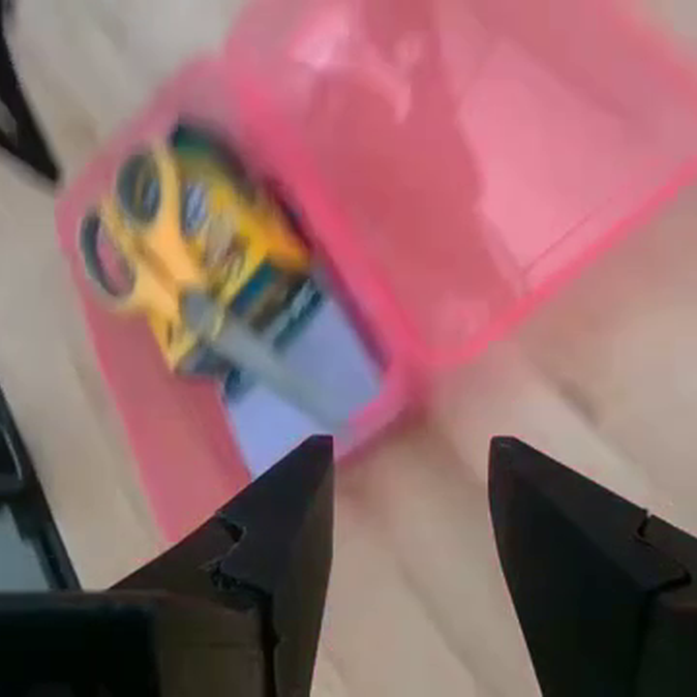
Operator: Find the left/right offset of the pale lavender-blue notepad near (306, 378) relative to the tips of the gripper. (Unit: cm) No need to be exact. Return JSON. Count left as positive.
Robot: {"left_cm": 3}
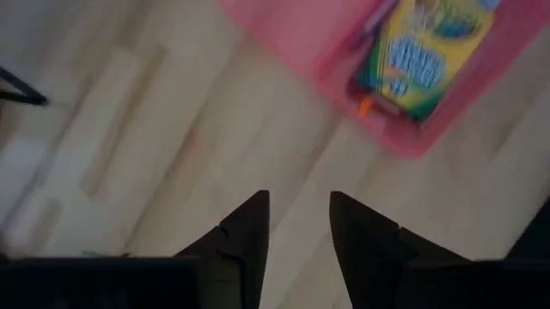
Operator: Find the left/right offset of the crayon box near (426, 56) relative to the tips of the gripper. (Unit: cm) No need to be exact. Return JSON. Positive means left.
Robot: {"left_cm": -12}
